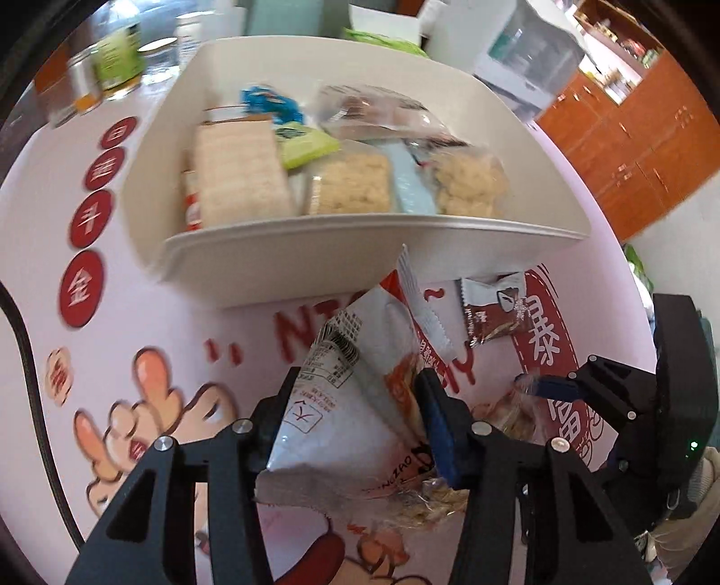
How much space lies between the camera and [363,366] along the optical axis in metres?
0.097

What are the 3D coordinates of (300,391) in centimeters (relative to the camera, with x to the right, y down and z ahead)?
(-1.8, 2.7, 8.4)

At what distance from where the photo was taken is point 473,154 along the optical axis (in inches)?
6.30

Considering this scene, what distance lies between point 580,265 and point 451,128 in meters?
0.255

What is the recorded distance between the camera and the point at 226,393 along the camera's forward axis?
0.138 meters

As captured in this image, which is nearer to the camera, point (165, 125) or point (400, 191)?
point (165, 125)

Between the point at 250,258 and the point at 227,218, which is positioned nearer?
the point at 250,258

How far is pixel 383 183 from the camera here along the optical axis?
184 mm

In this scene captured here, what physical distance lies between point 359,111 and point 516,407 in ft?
0.822

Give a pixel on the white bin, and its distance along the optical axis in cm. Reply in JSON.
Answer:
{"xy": [314, 267], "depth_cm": 12.5}

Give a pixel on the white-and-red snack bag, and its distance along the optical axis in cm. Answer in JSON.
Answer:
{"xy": [361, 386], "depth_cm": 9.2}

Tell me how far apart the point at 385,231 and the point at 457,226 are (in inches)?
1.33

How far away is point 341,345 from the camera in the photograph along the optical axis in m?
0.100

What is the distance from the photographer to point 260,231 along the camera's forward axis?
0.084 metres

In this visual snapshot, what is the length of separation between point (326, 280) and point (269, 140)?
10.3cm

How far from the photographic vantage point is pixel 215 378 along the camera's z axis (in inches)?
5.47

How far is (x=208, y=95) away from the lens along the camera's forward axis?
0.178m

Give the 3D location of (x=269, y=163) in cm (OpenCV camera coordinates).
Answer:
(-5.5, -8.8, 15.0)
